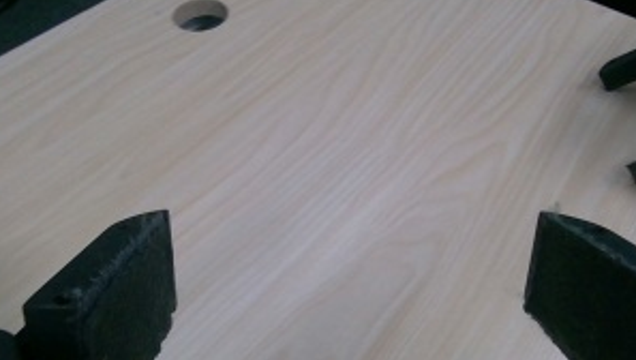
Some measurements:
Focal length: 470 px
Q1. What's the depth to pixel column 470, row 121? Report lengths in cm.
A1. I'd estimate 35.0cm.

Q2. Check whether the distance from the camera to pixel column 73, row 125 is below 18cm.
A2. no

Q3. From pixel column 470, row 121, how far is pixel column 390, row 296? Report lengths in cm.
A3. Somewhere around 15.6cm.

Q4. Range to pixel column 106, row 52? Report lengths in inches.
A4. Maybe 15.5in.

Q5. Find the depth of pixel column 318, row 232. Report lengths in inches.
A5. 11.4in.

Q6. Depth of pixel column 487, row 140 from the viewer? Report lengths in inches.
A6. The depth is 13.3in.

